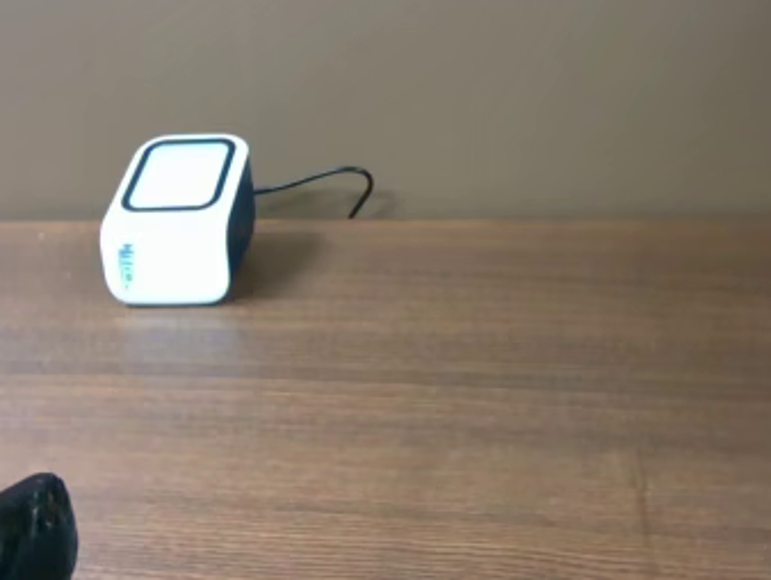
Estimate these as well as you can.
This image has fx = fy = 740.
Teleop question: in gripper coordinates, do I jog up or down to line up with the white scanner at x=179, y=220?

down

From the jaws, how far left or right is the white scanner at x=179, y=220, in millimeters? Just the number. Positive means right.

-173

